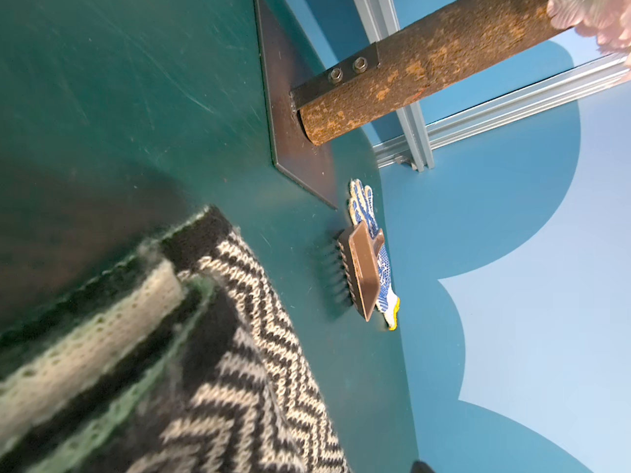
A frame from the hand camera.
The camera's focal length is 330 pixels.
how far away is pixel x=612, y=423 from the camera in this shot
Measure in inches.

20.6 inches

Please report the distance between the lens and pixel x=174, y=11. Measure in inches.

7.1 inches

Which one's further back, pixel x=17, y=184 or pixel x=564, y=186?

Pixel x=564, y=186

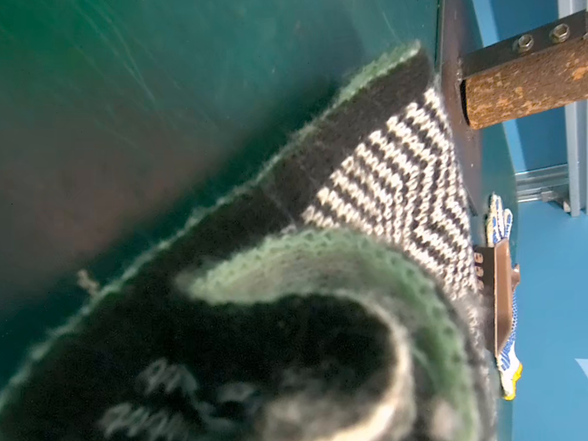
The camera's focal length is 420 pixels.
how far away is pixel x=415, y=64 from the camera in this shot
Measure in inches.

6.8 inches

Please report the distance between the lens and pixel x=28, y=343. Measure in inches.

2.6 inches

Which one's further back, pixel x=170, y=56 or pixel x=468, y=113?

Pixel x=468, y=113

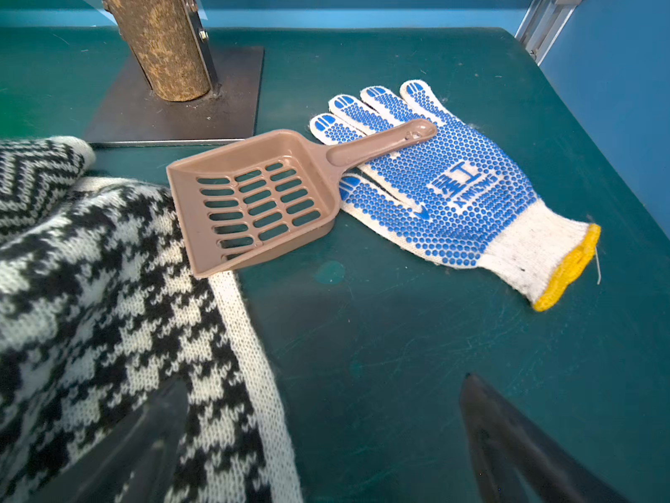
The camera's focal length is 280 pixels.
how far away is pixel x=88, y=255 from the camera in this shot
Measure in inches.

5.4 inches

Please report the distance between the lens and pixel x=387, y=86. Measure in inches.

11.8 inches

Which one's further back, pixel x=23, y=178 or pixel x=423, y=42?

Pixel x=423, y=42

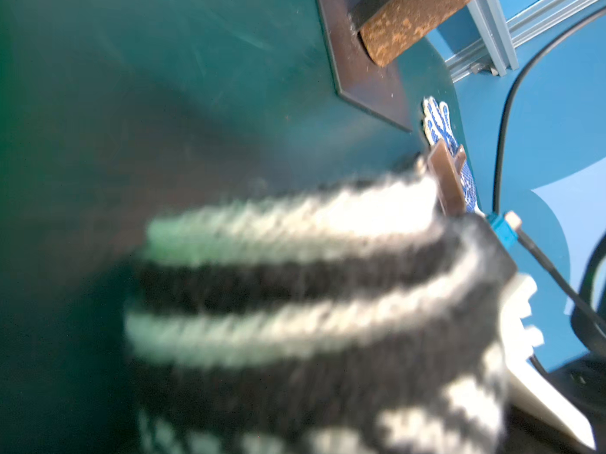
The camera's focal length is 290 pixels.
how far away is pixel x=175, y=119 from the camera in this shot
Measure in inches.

4.5 inches

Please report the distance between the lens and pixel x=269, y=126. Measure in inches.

6.0 inches

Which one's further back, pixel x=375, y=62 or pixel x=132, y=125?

Pixel x=375, y=62

